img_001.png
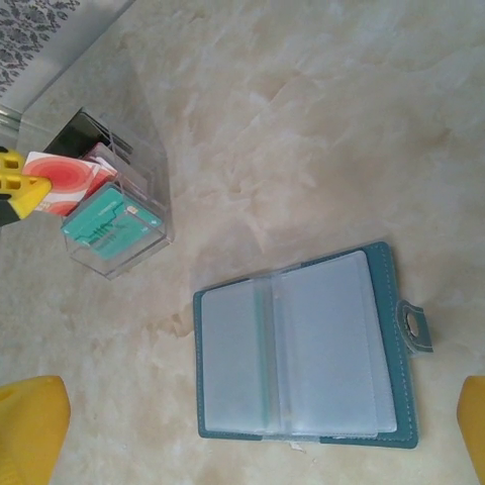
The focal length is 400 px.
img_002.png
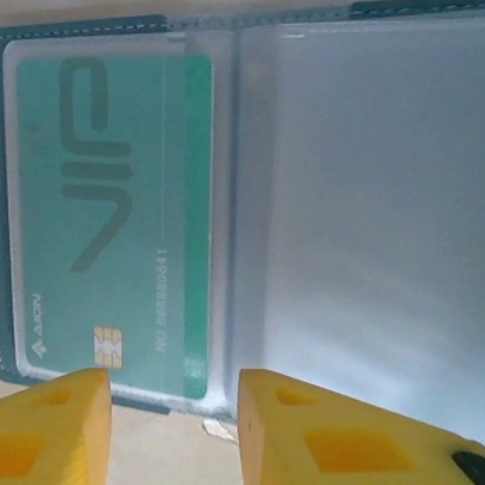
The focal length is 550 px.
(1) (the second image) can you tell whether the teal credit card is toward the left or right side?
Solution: Left.
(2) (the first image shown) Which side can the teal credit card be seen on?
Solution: Left.
